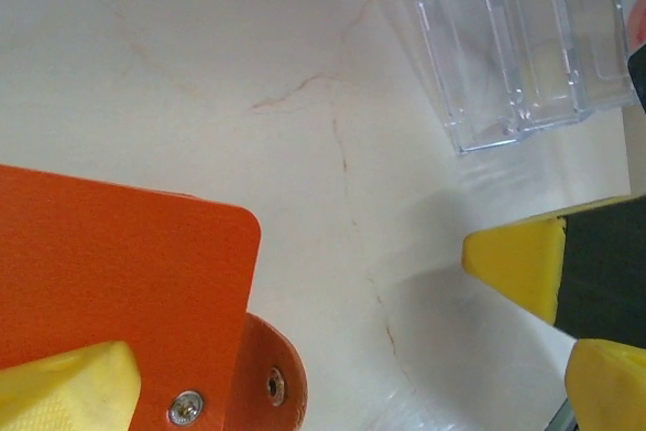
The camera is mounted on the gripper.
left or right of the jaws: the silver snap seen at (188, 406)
Left, as far as I can tell.
